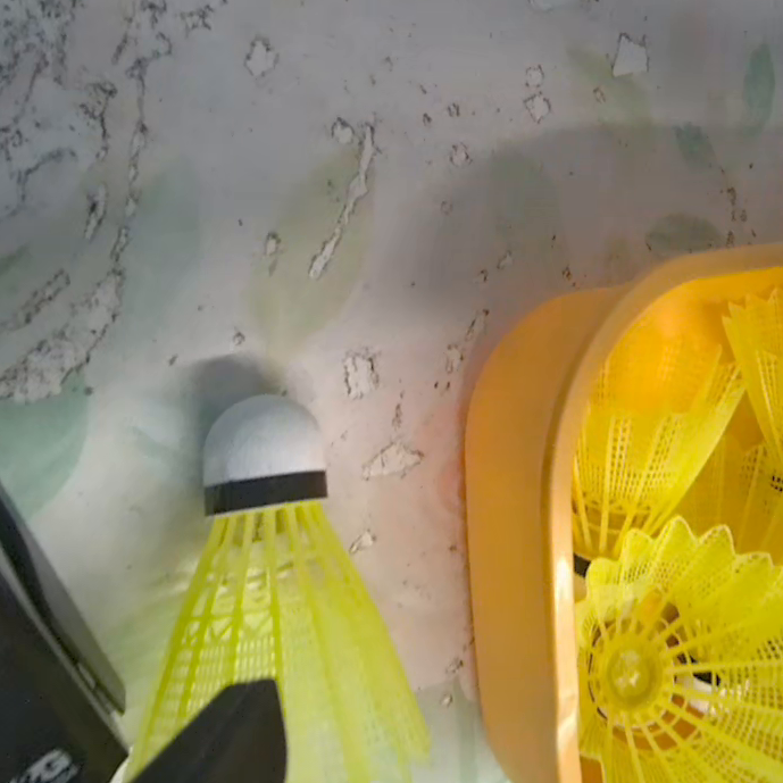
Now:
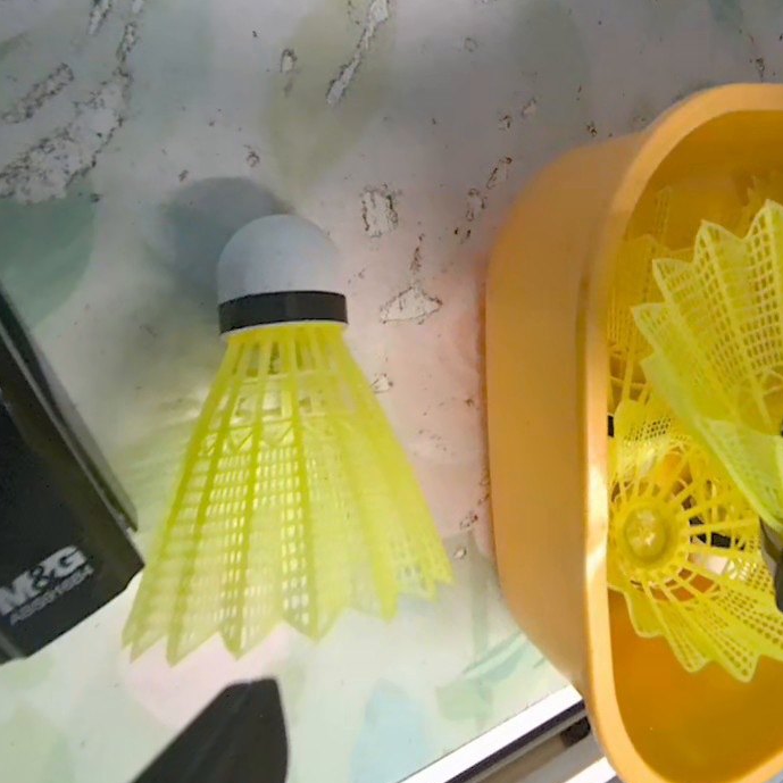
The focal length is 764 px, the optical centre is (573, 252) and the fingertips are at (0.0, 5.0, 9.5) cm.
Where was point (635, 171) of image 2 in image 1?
[597, 344]
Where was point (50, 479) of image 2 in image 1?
[36, 687]
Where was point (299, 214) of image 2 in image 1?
[282, 390]
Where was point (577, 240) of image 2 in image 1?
[544, 410]
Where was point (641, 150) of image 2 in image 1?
[603, 324]
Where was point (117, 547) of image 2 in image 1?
[100, 742]
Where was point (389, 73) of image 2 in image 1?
[368, 243]
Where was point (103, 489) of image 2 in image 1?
[90, 680]
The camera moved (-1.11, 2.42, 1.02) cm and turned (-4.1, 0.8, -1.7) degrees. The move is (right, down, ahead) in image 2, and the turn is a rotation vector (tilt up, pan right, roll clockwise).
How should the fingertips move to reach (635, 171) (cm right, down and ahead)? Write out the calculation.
Match in image 1: (597, 344)
Lens distortion: small, but non-square pixels can throw off triangulation
Estimated depth: about 16.0 cm
Right of the camera = (x - centre x) * depth / focal length = (635 - 573) * 16.0 / 764 = 1.3 cm
Down from the camera = (y - centre y) * depth / focal length = (171 - 252) * 16.0 / 764 = -1.7 cm
From the fingertips = (right, down, depth) - fingertips = (1.3, -1.7, 16.0) - (0.0, 5.0, 9.5) = (1.3, -6.7, 6.5) cm
If I closed now, would that point be between the fingertips? no
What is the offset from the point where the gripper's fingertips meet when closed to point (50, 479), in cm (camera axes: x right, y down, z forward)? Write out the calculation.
Match in image 1: (36, 687)
Lens distortion: small, but non-square pixels can throw off triangulation
Estimated depth: about 12.9 cm
Right of the camera: about -8.8 cm
Down from the camera: about 3.5 cm
From the fingertips = (right, down, depth) - fingertips = (-8.8, 3.5, 12.9) - (0.0, 5.0, 9.5) = (-8.8, -1.5, 3.4) cm
If I closed now, would that point be between the fingertips? no
